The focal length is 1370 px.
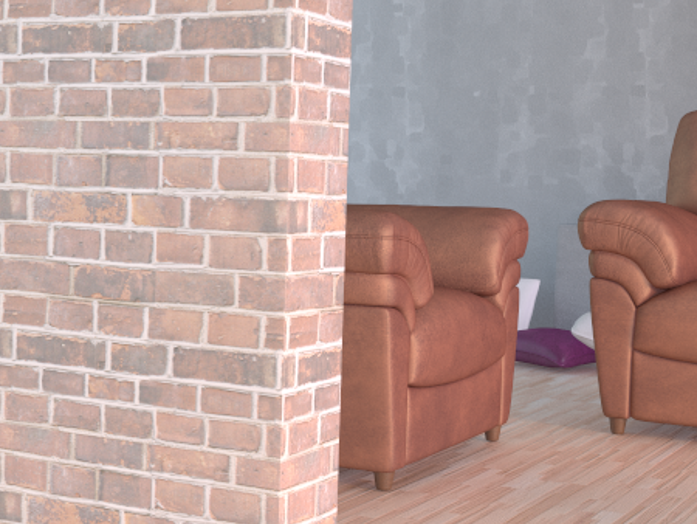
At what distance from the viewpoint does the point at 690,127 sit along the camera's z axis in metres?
4.53

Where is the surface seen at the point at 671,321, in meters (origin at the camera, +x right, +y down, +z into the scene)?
(0.87, 0.16, 3.75)

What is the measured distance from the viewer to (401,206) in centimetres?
381

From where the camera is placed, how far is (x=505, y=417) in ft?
12.1

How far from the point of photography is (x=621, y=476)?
3.31m

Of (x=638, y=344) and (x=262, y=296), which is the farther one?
(x=638, y=344)

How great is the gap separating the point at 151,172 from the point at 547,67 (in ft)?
12.2

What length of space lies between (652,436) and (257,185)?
2090 mm

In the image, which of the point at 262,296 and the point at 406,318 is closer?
the point at 262,296

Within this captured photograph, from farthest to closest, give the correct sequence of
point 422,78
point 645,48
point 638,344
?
1. point 422,78
2. point 645,48
3. point 638,344

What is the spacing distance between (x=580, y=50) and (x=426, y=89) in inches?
27.3

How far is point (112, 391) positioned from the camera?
89.3 inches

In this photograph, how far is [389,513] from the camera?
2861mm

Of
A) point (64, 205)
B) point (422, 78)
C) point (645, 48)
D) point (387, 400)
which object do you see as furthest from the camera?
point (422, 78)

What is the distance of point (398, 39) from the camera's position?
6.00 meters

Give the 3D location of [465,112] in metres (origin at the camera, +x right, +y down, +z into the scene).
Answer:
(0.50, -0.64, 5.87)

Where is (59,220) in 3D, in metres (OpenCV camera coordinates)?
(-0.49, -0.07, 2.30)

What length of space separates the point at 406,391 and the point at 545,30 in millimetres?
2998

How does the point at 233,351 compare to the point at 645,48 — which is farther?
the point at 645,48

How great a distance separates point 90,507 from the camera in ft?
7.53

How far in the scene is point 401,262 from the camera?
9.80ft

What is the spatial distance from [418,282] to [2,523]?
111 centimetres

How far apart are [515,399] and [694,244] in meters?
0.83
